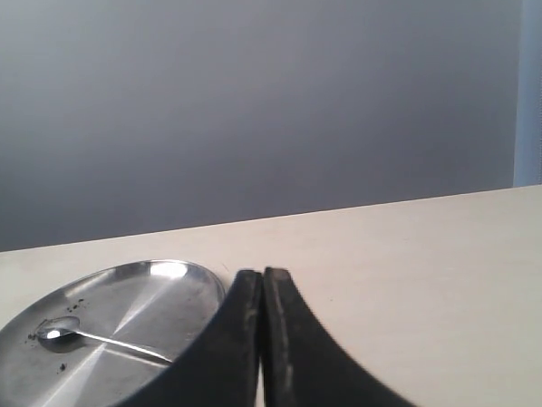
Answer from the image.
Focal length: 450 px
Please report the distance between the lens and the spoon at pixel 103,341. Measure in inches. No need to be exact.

18 inches

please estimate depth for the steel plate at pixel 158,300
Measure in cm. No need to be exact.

52 centimeters

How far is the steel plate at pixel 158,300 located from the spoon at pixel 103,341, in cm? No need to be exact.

7 centimeters

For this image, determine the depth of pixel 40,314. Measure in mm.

512 millimeters

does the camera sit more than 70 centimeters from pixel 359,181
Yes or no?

yes

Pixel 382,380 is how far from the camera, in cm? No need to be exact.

38 centimeters

